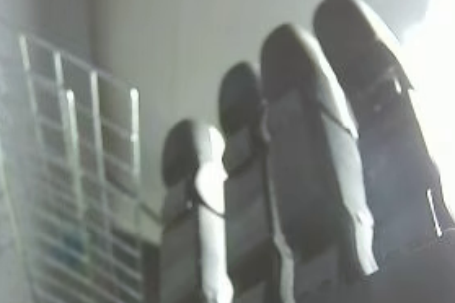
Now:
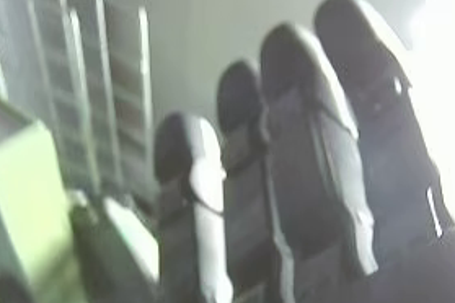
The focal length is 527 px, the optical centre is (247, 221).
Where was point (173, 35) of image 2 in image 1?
[162, 90]
